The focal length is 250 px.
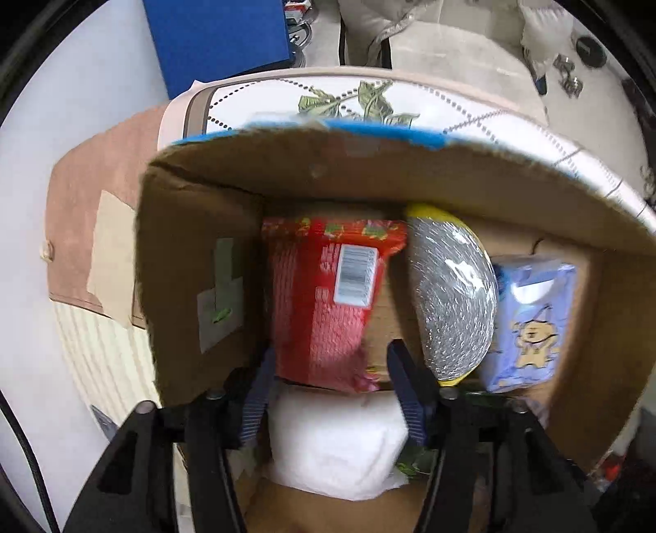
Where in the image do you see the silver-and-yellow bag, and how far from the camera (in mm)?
(451,295), 119 mm

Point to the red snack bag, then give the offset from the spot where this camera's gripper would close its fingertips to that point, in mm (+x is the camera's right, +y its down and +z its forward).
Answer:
[323,299], offset (-3, -24, -5)

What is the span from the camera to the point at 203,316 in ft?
0.337

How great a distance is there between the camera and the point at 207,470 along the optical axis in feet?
0.142

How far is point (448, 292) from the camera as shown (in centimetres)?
11.9

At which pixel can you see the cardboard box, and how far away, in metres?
(192, 262), 0.091 metres

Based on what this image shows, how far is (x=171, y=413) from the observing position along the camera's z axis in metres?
0.067

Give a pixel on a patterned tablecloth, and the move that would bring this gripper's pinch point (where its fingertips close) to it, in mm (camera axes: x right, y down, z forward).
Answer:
(369,102), offset (27, -154, 9)

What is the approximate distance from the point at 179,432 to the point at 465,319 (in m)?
0.142

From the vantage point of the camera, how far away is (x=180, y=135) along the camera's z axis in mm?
154

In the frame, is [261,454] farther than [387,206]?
Yes

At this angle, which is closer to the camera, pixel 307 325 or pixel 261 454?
pixel 307 325

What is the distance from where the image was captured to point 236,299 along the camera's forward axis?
0.418 ft

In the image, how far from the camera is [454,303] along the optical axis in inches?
4.70

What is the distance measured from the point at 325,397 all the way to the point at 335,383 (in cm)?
1.5

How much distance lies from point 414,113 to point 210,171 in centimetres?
13.8

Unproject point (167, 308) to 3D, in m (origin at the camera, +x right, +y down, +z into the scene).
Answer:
(-0.061, 0.012, 0.080)

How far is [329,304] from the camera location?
0.126 m

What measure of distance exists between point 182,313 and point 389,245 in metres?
0.101

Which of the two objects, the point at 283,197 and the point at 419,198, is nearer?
the point at 419,198

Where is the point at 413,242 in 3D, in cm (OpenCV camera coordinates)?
(4.2, -1.8, 12.1)

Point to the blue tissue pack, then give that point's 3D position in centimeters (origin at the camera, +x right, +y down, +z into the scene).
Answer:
[533,323], at (13.3, 3.0, 12.2)

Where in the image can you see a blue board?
(221, 37)
